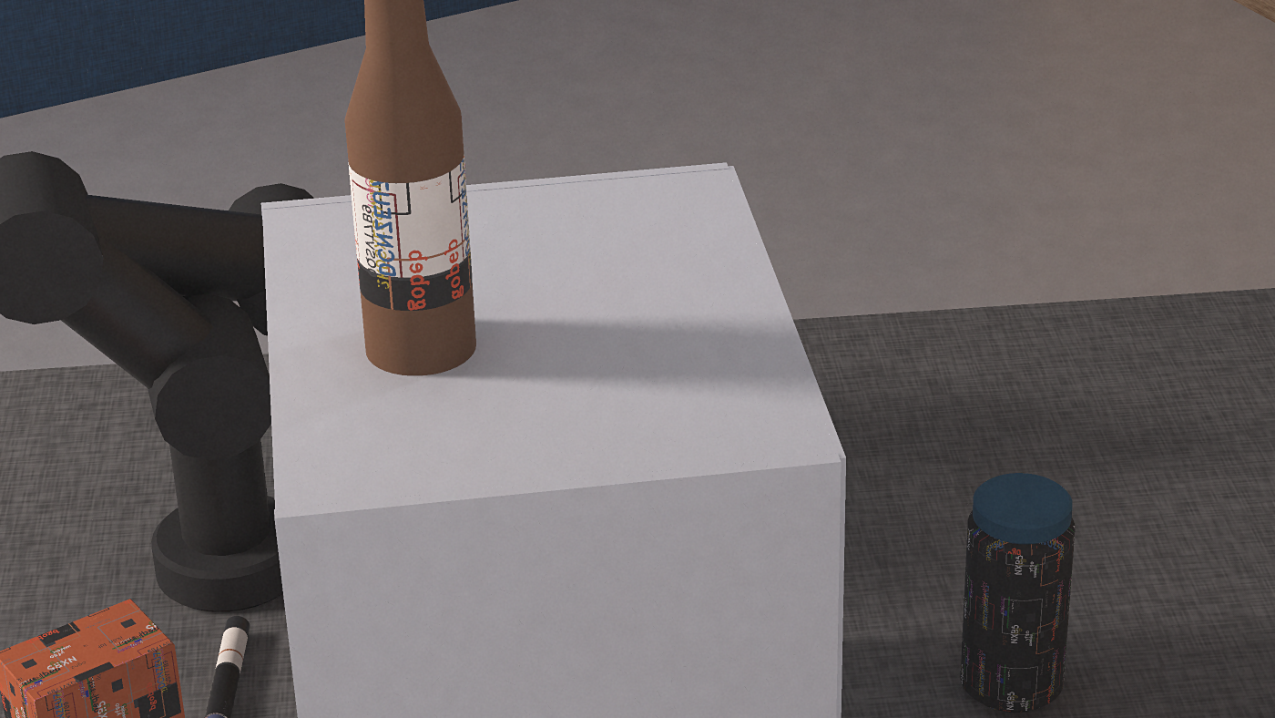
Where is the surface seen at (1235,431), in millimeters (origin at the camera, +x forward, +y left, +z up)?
(2006, -456, -55)

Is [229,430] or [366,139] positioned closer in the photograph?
[366,139]

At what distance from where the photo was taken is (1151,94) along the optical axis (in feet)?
14.950

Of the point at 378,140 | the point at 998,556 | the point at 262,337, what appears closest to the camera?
the point at 378,140

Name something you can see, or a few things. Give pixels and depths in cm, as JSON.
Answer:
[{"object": "jar", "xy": [1017, 592], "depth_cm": 166.7}]

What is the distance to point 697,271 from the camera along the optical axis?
149.0cm

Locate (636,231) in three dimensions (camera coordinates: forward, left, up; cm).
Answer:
(153.3, 0.1, 7.4)

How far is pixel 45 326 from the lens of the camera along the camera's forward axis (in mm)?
3963

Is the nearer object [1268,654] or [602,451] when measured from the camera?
[602,451]

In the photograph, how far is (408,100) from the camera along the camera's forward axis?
1.326 metres

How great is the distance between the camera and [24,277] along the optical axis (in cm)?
167.6

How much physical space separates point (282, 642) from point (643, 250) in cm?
46.2

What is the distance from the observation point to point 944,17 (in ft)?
15.933

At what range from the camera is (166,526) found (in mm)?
1871

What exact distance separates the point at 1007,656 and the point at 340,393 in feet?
1.735

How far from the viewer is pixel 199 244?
1786mm

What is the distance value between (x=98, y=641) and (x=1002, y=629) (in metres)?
0.568

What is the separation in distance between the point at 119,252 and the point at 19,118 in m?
2.971
